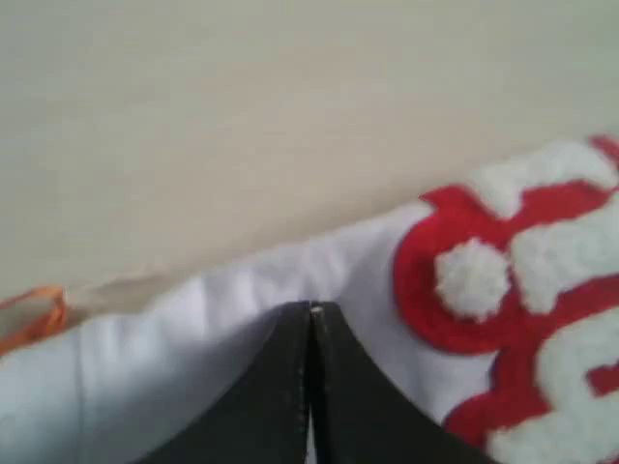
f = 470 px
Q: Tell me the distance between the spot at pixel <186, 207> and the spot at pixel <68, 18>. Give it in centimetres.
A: 9.0 cm.
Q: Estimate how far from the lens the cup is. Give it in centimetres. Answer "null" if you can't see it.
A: null
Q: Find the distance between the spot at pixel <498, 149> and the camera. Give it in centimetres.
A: 18.1 cm.
